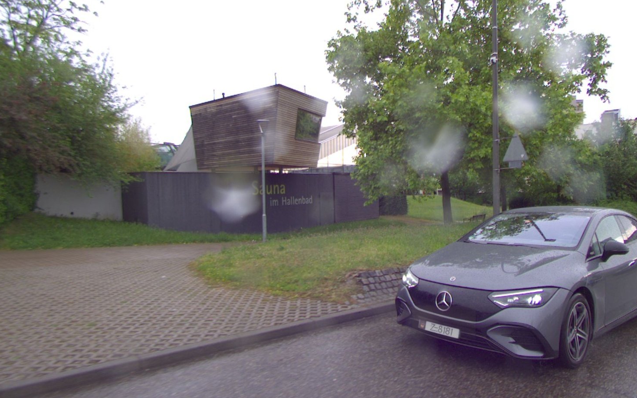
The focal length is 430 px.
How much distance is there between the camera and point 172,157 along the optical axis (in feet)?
82.5

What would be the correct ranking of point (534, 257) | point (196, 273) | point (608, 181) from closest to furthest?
1. point (534, 257)
2. point (196, 273)
3. point (608, 181)

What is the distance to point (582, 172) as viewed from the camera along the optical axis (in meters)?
17.8

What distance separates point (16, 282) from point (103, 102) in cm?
1299

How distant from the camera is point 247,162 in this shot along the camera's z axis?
2227cm

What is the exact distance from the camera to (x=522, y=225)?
6218 millimetres

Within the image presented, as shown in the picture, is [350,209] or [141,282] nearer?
[141,282]

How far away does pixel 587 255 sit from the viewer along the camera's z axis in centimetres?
427

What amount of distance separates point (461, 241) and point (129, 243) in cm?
1310

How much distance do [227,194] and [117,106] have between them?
6185 millimetres

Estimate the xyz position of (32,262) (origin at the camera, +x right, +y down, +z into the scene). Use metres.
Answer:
(-6.60, 1.42, 10.40)

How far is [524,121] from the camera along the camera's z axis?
13.5m

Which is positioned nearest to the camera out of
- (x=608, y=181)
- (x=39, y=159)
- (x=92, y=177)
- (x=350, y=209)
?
(x=39, y=159)

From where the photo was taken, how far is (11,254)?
39.0ft

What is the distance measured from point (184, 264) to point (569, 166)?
1505 cm

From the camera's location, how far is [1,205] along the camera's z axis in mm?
13669

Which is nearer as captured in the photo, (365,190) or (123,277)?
(123,277)

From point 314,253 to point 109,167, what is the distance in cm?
1359

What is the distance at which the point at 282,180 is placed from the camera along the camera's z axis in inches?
985

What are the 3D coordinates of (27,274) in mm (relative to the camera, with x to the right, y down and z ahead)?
(-5490, 1377, 8510)

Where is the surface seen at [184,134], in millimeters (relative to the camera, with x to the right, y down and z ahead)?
(-7656, -3562, 25411)

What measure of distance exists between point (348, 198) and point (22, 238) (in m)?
19.3

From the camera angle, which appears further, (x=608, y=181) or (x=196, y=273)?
(x=608, y=181)
